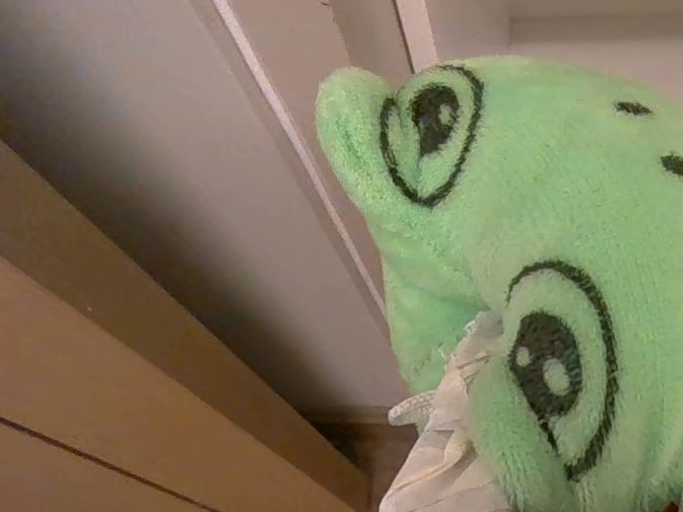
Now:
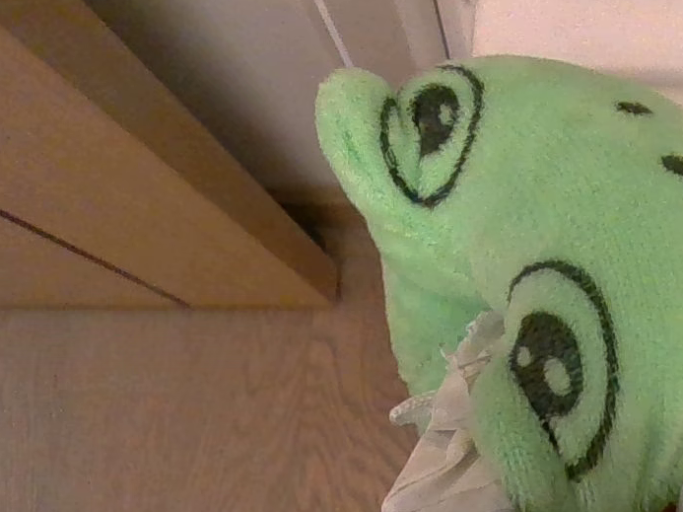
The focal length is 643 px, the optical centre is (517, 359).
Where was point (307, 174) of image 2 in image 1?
[341, 396]
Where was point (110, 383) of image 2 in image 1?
out of view
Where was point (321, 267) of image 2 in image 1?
[351, 481]
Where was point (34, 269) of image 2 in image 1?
[95, 492]
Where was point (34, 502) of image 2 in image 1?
out of view
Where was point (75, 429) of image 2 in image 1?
out of view
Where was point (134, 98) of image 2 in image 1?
[214, 376]
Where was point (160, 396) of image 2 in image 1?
out of view
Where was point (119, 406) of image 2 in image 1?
out of view
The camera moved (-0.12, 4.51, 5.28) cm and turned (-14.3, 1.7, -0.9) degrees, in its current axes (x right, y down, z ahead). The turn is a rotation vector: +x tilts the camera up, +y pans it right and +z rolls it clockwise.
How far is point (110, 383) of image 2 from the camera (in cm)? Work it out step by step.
In image 1: out of view, so can't triangulate
Depth ≈ 66.2 cm
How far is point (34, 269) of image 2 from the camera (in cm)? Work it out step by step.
In image 1: (95, 492)
Lens distortion: too large to triangulate
Depth ≈ 54.7 cm
